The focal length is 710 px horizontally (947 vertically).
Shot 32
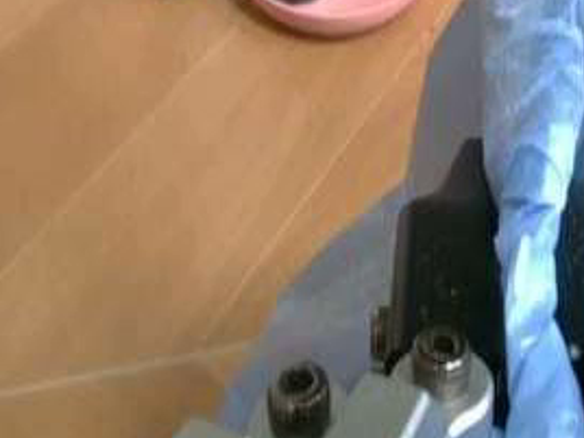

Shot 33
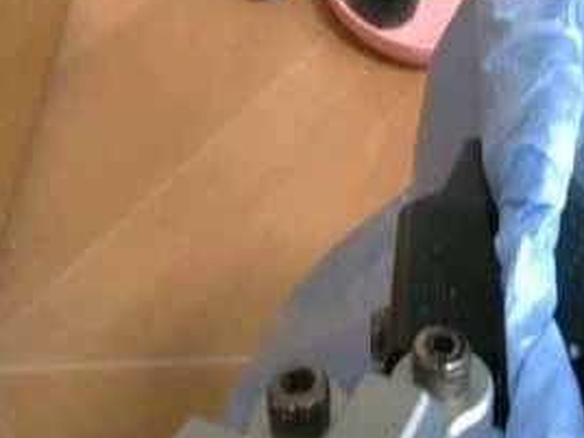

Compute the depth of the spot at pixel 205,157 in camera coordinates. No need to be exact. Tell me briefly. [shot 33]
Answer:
Close to 62 cm.
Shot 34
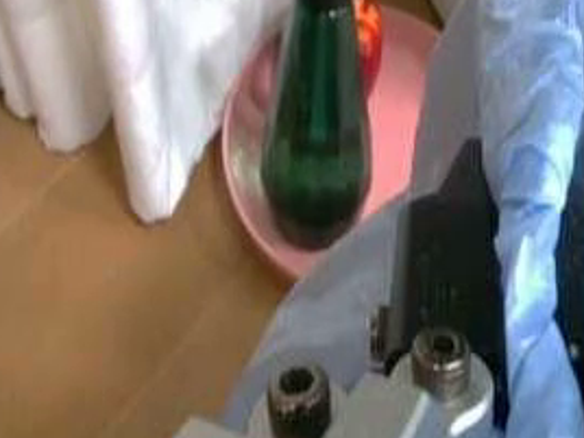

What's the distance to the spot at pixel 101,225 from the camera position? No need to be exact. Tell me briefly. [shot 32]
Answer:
Roughly 58 cm from the viewpoint.
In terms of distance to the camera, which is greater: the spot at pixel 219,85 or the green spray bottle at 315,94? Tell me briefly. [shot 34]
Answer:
Probably the spot at pixel 219,85.
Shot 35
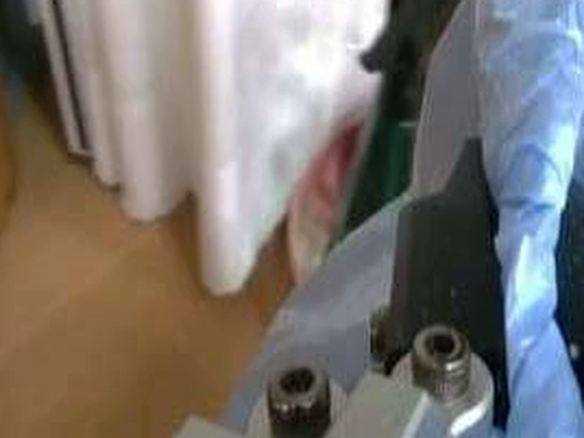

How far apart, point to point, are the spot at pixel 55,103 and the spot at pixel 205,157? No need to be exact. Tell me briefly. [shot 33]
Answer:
approx 13 cm
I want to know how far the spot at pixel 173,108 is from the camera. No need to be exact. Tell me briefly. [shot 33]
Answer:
It's 64 cm away.
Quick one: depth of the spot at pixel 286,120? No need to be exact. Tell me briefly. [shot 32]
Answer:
I'd estimate 62 cm.
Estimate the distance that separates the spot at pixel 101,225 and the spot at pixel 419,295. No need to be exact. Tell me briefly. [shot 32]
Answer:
That's roughly 51 cm.
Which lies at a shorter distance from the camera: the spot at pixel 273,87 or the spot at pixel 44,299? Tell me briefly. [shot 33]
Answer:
The spot at pixel 44,299, by the look of it.
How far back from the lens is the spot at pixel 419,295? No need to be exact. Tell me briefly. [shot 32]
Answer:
Approximately 10 cm.
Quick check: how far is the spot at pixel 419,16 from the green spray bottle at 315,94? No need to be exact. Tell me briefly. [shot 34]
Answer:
About 23 cm apart.
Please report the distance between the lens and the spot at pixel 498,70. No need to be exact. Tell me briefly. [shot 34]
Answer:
Roughly 10 cm from the viewpoint.
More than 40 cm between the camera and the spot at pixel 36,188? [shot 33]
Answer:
yes
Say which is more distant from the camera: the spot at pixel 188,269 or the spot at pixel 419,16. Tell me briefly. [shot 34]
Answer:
The spot at pixel 419,16 is further.
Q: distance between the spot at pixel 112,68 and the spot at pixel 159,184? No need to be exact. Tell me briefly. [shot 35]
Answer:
Just about 9 cm.
